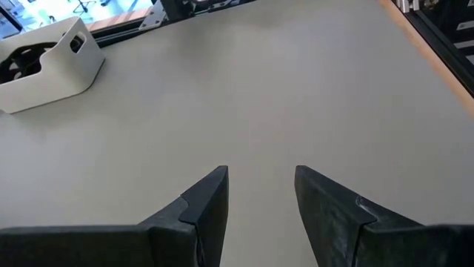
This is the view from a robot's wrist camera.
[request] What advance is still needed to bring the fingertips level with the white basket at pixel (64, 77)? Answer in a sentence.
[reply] The white basket at pixel (64, 77) lies ahead of the gripper tips, along the gripper axis, by 29.6 cm.
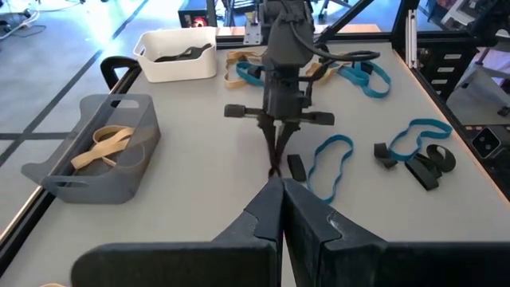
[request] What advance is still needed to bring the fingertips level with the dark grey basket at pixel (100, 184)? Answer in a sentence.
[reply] The dark grey basket at pixel (100, 184) lies ahead of the gripper tips, along the gripper axis, by 22.6 cm.
